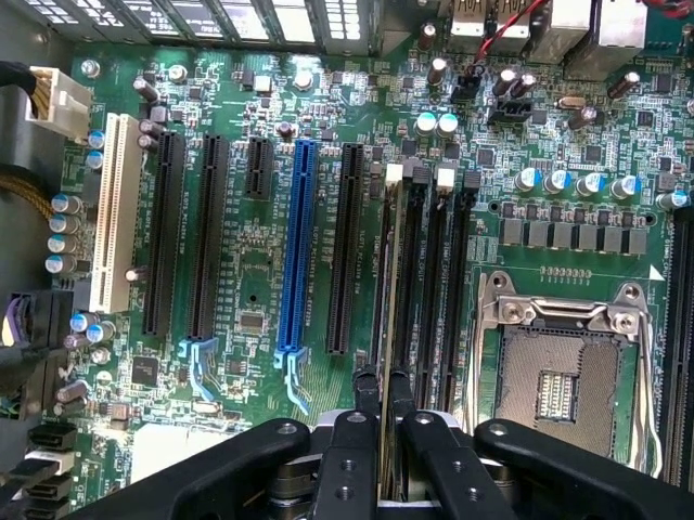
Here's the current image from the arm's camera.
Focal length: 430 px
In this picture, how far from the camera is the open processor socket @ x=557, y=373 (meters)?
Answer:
0.182 meters from the camera.
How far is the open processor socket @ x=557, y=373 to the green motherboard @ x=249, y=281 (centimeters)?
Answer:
They're about 14.0 centimeters apart.
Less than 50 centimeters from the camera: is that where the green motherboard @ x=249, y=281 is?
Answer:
Yes
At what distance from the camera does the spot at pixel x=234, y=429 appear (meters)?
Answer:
The camera is 0.192 meters from the spot at pixel x=234, y=429.
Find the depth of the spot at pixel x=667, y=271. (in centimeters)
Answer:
Somewhere near 18.1 centimeters.
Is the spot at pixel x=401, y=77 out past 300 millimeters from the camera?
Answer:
No
